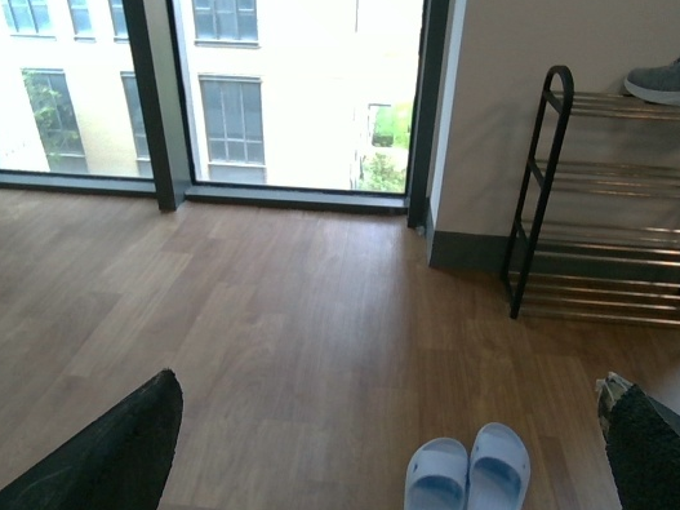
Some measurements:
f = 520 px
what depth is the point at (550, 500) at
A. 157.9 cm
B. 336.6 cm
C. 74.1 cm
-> C
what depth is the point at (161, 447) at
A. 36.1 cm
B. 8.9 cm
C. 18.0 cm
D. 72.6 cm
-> B
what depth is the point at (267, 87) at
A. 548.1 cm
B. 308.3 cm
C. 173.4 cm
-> C
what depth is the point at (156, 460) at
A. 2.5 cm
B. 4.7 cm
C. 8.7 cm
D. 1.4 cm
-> C
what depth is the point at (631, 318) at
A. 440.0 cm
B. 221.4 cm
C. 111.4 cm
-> C
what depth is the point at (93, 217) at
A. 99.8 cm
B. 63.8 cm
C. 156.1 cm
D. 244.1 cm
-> C
